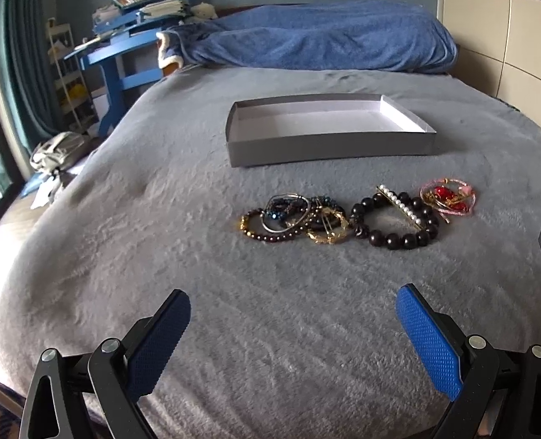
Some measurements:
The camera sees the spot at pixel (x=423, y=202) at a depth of 22.9 centimeters.
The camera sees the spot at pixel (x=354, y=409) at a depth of 11.1 centimeters.
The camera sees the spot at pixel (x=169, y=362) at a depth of 14.1 centimeters.
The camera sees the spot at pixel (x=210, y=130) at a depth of 42.2 centimeters.
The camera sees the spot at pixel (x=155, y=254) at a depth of 21.6 centimeters.
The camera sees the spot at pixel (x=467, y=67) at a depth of 116.3 centimeters.
